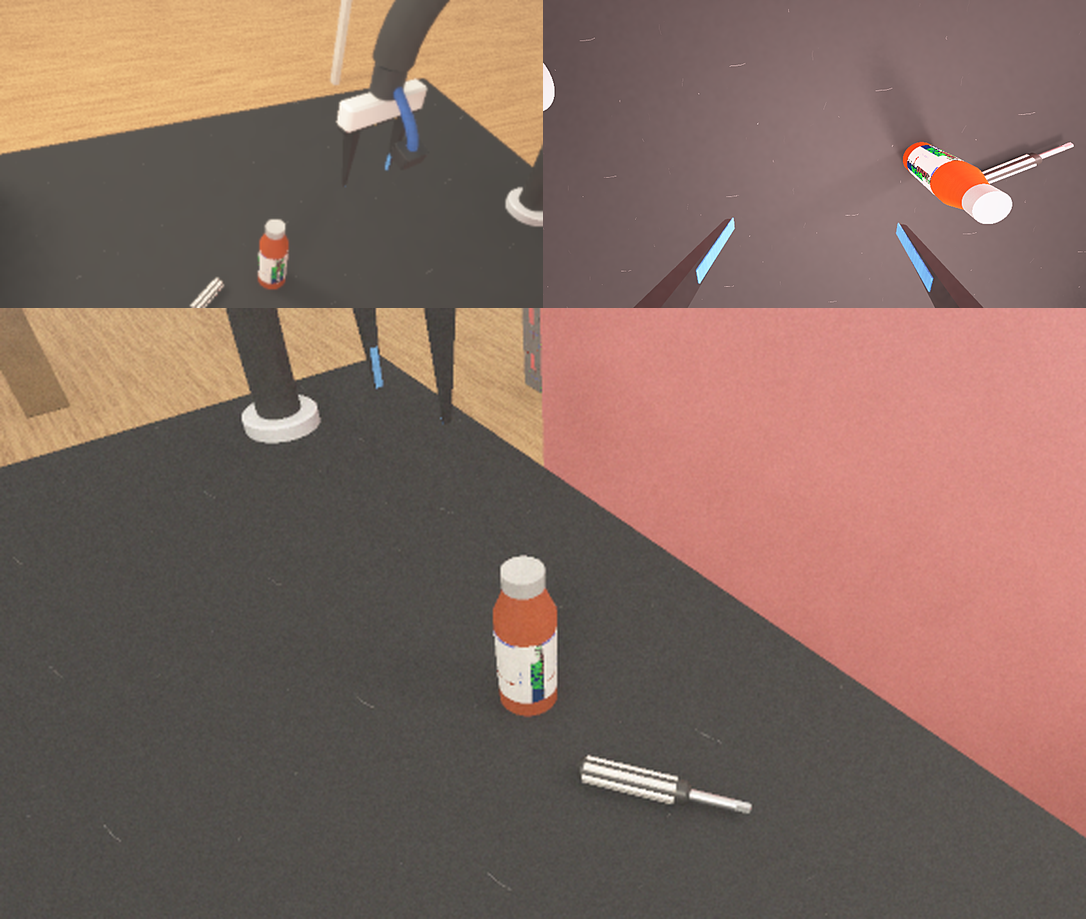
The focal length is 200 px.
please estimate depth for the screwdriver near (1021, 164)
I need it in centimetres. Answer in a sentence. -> The distance between the lens and the screwdriver near (1021, 164) is 26.1 cm.
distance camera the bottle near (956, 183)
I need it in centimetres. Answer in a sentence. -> The bottle near (956, 183) has a depth from the camera of 18.2 cm.
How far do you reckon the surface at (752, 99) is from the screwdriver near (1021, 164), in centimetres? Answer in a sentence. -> The vector from the surface at (752, 99) to the screwdriver near (1021, 164) has a length of 36.0 cm.
